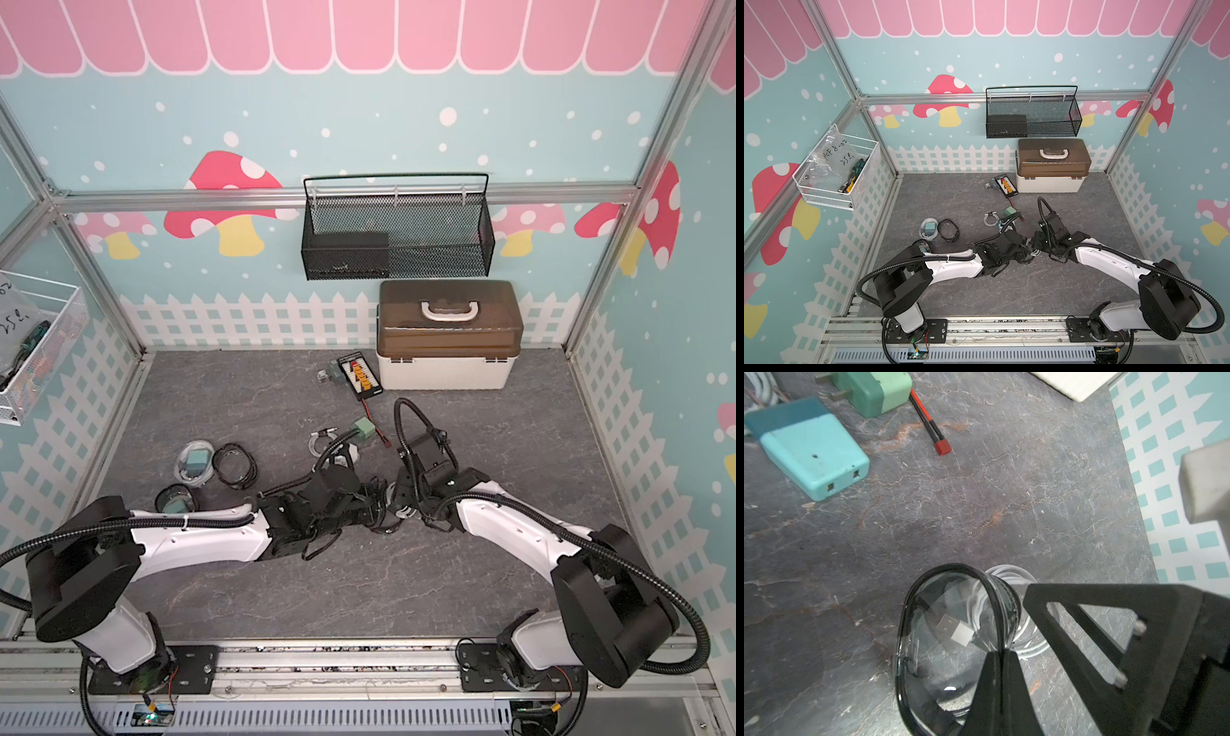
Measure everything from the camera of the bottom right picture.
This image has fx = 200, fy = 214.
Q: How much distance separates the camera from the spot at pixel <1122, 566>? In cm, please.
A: about 35.7 centimeters
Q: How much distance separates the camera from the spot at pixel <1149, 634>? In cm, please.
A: about 7.7 centimeters
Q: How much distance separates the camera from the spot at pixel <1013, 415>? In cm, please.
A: about 27.2 centimeters
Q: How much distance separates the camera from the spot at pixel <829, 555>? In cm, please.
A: about 14.3 centimeters
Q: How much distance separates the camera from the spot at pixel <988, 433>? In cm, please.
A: about 24.2 centimeters
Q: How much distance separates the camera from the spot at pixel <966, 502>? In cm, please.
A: about 20.6 centimeters
